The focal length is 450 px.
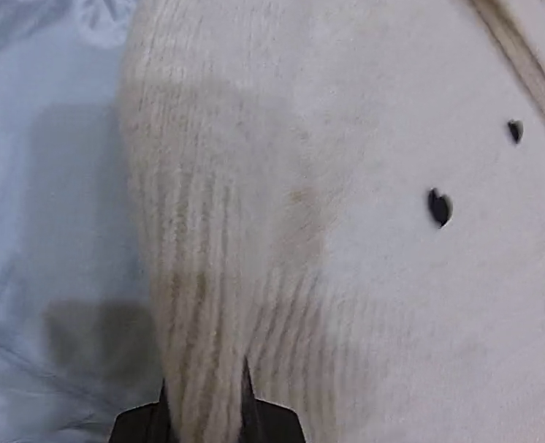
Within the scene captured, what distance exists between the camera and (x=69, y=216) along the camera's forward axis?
12.4cm

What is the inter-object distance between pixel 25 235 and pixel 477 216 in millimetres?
213

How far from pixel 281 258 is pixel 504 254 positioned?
161mm

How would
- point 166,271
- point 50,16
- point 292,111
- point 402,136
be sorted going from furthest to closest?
point 402,136
point 292,111
point 50,16
point 166,271

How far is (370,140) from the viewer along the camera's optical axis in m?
0.183

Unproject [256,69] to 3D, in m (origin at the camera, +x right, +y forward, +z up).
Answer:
(-0.005, 0.149, 0.052)

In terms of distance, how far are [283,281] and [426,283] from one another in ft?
0.260

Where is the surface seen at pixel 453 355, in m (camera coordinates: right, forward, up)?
(0.089, 0.197, -0.062)

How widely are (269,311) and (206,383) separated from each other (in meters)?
0.053

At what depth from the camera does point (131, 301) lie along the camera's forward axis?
0.432ft

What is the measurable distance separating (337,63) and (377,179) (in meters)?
0.051

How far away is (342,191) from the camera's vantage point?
169 millimetres

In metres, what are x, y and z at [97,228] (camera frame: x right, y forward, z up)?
(-0.052, 0.128, -0.002)

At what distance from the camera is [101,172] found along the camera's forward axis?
130 mm

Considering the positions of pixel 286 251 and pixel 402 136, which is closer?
pixel 286 251

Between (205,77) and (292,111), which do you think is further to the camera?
(292,111)

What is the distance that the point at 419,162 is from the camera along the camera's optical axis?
0.661 feet

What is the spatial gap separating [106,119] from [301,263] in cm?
8.0

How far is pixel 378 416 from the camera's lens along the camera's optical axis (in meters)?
0.162

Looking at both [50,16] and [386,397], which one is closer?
[50,16]

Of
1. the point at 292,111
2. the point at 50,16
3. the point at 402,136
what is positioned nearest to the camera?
the point at 50,16

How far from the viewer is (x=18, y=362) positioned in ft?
0.388

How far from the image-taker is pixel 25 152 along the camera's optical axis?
0.387 ft
